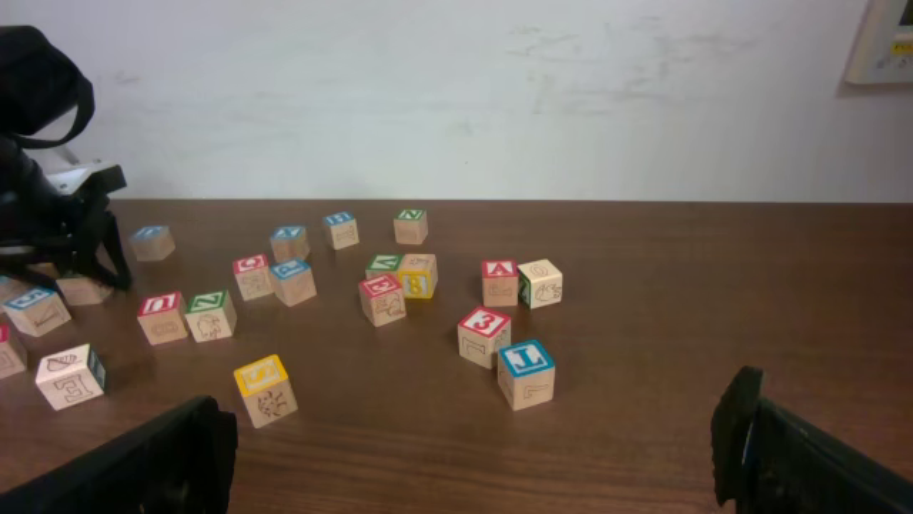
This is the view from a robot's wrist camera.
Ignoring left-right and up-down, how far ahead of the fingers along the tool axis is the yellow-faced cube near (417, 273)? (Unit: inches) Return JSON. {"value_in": 11.9}
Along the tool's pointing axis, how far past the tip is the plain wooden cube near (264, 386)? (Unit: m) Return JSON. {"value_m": 0.168}
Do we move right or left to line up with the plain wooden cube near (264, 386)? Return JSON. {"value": "left"}
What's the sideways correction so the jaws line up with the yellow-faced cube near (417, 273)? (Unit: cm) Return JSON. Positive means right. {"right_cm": -3.4}
